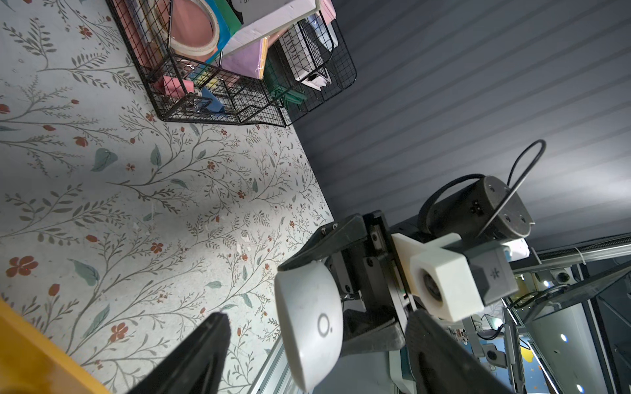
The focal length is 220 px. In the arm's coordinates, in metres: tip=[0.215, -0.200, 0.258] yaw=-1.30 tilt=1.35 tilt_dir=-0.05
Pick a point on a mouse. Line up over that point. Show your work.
Mouse: pixel (309, 323)
Going straight down, the gripper lands at: (95, 364)
Offset right in the image: about 0.017 m
Offset up in the image: about 0.005 m
Image right, in the arm's axes = (cos(yaw), sin(yaw)) = (cos(-1.30), sin(-1.30)) = (0.267, -0.964)
Image up, in the arm's axes = (-sin(yaw), cos(yaw)) = (0.964, 0.267)
Move = offset right * image right + offset up * image up = 0.017 * (0.267, -0.964) + 0.005 * (0.964, 0.267) = (0.009, -0.015) m
Goal = tip + move = (0.215, -0.200) + (0.009, -0.015) = (0.224, -0.215) m
Distance to move = sqrt(0.009^2 + (-0.015)^2) = 0.017 m
Already lined up (within 0.02 m)? 0.017 < 0.02, so yes
